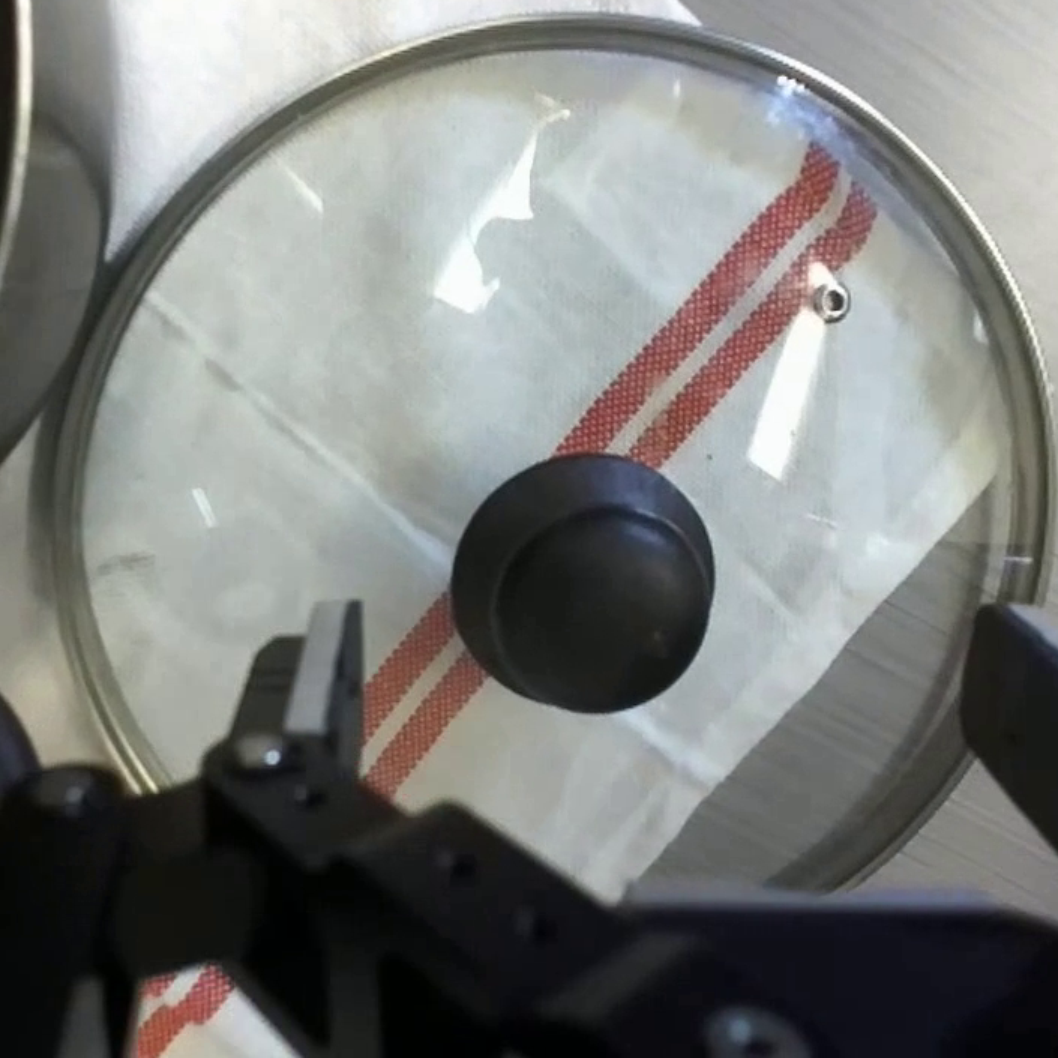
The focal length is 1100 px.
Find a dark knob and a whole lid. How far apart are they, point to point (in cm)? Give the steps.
Dark knob: pixel (580, 572), depth ≈ 22.2 cm
Whole lid: pixel (574, 242), depth ≈ 26.4 cm
Gap across the image ≈ 7.7 cm
Depth gap = 26.4 - 22.2 = 4.2 cm
Total distance = √(gap across the image² + depth gap²) = √(7.7² + 4.2²) = 8.8 cm
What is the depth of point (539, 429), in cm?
27.5
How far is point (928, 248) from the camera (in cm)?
26.8
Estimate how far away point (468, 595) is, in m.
0.237
